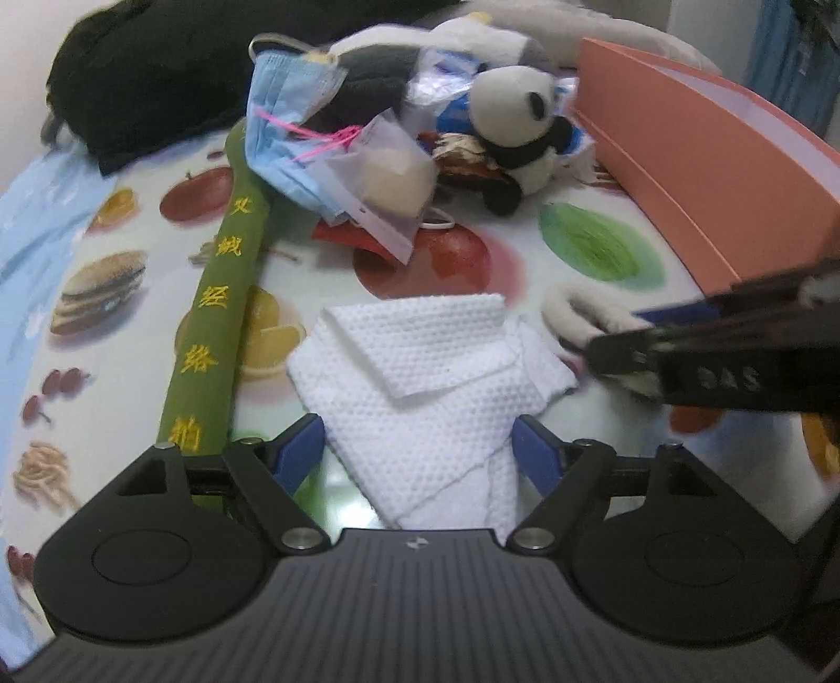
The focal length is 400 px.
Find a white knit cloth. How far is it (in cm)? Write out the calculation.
Location: (418, 390)
Edges: (355, 305), (516, 491)
Span in the image = √((516 − 355)² + (491 − 305)²) = 246 px
True span ≈ 10.0 cm
Distance = focal length × true span ÷ span in the image = 400 × 10.0 ÷ 246 = 16.3 cm
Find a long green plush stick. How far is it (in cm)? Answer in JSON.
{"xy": [197, 409], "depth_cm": 14.3}
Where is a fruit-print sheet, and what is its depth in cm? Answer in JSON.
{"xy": [161, 219], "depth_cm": 27.9}
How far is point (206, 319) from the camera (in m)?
0.170
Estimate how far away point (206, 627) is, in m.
0.036
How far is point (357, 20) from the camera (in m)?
0.378
